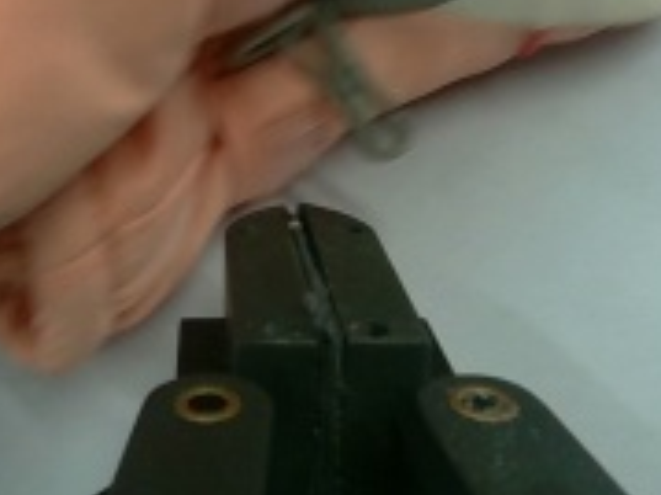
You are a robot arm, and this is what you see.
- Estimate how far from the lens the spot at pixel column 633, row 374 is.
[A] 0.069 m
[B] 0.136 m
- [B]
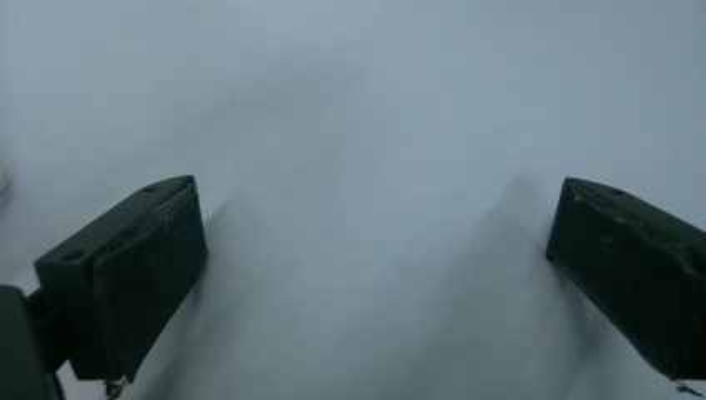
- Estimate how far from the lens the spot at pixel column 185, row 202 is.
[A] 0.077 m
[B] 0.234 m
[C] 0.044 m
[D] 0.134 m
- [A]
